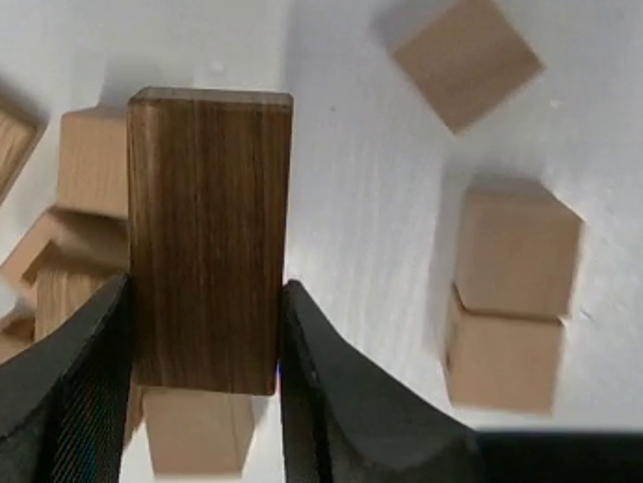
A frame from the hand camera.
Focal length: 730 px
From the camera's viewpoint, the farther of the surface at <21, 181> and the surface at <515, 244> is the surface at <21, 181>.
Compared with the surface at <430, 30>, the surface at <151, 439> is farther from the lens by 1.4 inches.
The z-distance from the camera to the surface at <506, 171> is 9.4 inches.
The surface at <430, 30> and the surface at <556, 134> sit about 2.3 inches from each other.
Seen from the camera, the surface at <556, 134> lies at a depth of 9.2 inches.
